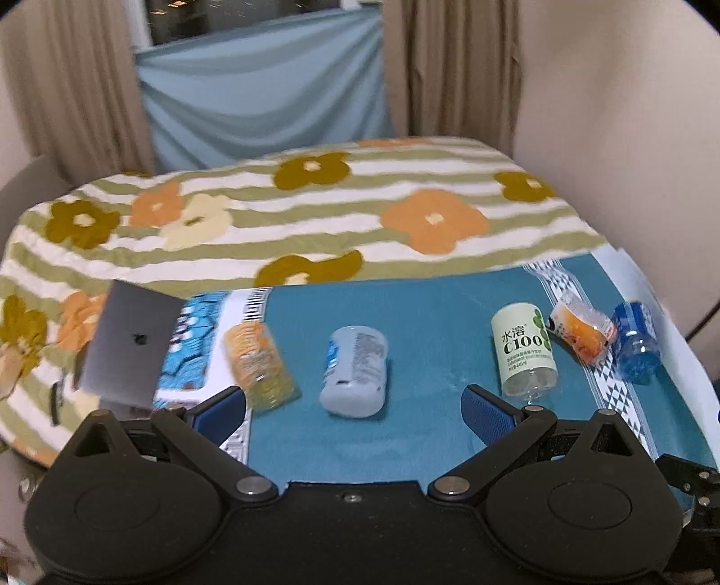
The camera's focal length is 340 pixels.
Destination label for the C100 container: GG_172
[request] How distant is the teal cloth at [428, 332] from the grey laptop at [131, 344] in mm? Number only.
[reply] 559
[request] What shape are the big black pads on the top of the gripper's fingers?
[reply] They are rounded, almost like discs.
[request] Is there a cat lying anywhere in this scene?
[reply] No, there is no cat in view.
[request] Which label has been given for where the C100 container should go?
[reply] The label given is GG_172.
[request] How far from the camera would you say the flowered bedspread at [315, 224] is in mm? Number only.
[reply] 861
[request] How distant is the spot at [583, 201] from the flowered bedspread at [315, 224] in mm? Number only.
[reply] 907
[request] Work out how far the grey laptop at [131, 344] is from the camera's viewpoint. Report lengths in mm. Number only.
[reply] 561
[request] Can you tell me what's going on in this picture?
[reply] A black gripper is held over a blue-covered surface with several bottle-like containers and a grey laptop, with a patterned bedspread and curtains behind.
